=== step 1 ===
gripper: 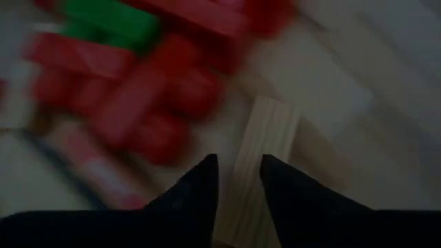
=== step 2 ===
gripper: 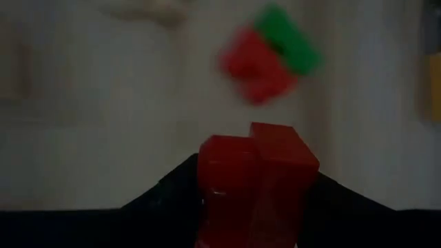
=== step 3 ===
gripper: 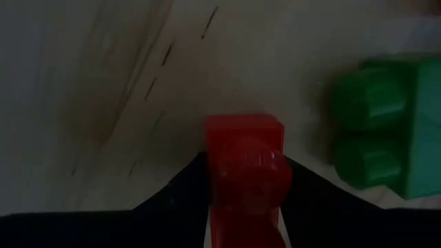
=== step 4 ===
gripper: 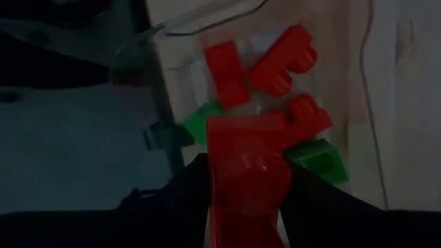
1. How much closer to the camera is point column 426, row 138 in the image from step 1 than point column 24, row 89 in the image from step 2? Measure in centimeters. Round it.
11 centimetres
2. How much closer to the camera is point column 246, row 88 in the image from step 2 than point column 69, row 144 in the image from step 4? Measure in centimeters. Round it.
85 centimetres
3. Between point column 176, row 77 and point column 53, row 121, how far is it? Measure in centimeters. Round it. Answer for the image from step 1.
approximately 7 centimetres
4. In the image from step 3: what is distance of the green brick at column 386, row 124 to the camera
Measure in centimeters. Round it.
approximately 9 centimetres
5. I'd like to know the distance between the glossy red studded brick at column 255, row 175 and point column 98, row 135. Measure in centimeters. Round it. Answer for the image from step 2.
approximately 20 centimetres
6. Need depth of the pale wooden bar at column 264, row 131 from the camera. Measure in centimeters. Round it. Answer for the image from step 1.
approximately 10 centimetres
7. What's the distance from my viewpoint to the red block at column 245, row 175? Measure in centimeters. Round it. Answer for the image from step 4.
approximately 8 centimetres
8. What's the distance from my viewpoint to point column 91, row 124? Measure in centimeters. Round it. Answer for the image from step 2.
approximately 22 centimetres
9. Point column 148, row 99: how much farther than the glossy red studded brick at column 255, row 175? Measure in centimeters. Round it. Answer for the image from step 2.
approximately 14 centimetres
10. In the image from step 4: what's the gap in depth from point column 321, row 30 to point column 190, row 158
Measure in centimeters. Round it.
approximately 6 centimetres
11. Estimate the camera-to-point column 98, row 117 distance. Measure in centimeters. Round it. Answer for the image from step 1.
approximately 10 centimetres
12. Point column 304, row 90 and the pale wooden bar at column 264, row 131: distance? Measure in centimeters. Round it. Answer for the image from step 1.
approximately 3 centimetres
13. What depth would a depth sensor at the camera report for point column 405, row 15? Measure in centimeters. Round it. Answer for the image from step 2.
approximately 22 centimetres
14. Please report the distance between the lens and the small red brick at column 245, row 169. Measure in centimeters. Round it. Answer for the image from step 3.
approximately 8 centimetres
